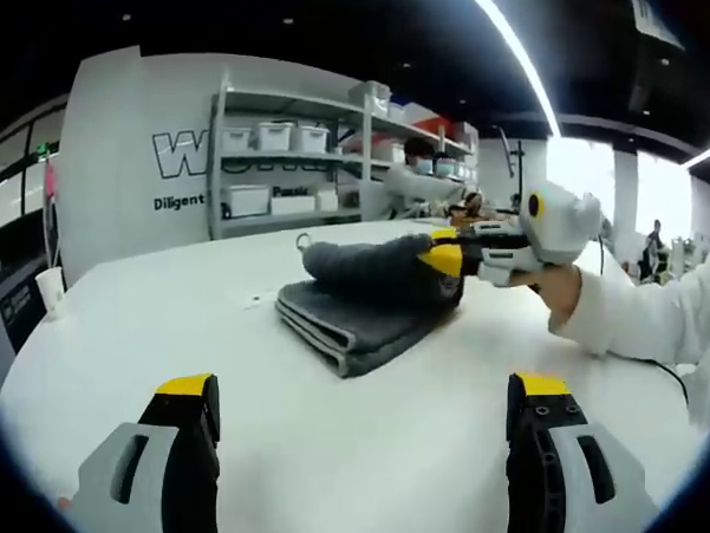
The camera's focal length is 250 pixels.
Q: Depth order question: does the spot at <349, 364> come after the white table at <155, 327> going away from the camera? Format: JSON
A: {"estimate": false}
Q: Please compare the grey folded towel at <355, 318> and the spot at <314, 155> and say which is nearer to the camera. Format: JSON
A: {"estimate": "grey folded towel at <355, 318>"}
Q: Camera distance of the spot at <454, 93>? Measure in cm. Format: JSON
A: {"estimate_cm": 335.2}
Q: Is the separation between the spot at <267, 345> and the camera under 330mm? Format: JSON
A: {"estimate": true}
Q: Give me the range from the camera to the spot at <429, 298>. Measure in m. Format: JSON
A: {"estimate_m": 0.280}
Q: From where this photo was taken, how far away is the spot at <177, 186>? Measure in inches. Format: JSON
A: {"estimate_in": 74.0}
